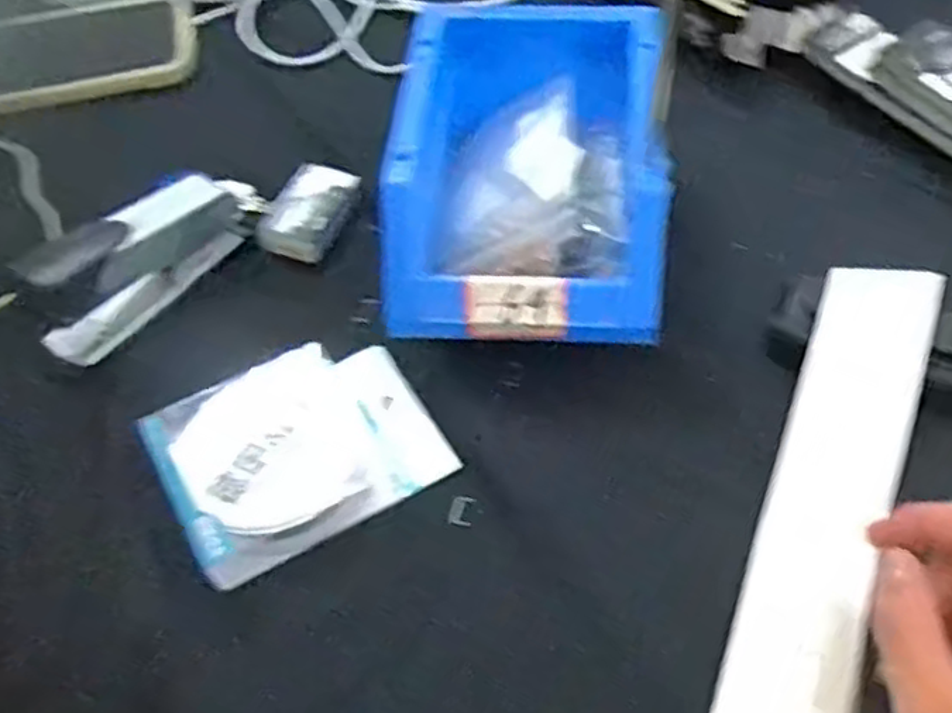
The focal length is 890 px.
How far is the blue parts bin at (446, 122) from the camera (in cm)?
44.1
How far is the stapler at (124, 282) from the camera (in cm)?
45.3
